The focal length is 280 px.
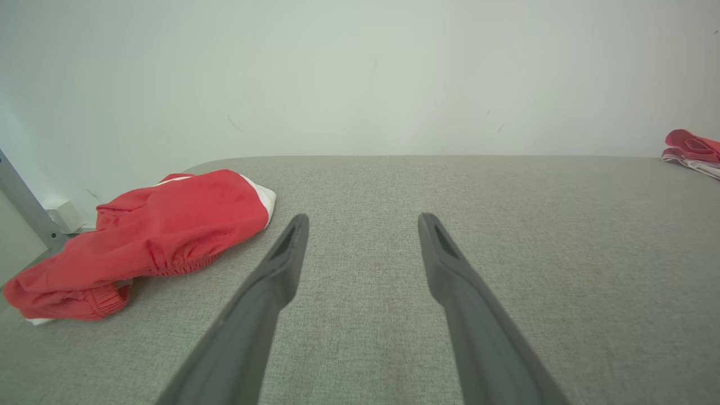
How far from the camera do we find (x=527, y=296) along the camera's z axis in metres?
0.202

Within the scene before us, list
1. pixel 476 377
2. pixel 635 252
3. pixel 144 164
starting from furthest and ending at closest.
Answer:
pixel 144 164
pixel 635 252
pixel 476 377

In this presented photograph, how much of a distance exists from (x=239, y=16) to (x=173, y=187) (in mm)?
417

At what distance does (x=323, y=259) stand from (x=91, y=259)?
17.0cm

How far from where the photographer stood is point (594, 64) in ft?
1.658

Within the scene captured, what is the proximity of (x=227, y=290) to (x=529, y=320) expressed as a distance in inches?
9.10

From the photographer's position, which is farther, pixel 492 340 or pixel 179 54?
pixel 179 54

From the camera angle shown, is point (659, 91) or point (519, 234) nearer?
point (519, 234)

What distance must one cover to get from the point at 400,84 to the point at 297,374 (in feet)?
1.756

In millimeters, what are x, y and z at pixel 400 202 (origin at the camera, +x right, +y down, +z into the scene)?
(44, -12, 306)

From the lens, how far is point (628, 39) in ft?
1.568

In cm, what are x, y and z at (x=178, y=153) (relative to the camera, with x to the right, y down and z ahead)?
(-43.7, -14.3, 63.4)

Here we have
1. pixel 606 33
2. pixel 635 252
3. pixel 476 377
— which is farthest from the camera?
pixel 606 33

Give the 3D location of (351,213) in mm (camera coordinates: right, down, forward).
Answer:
(-10, 0, 293)

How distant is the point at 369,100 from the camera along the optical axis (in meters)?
0.560

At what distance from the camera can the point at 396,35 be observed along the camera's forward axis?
500mm

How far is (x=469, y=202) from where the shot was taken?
30.1 centimetres

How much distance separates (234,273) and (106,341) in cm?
10.0

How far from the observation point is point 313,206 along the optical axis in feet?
1.019

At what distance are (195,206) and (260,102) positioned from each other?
1.320ft

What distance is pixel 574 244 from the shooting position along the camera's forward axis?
0.242 meters

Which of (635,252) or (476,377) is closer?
(476,377)

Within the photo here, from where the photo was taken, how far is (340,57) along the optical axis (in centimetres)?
52.2
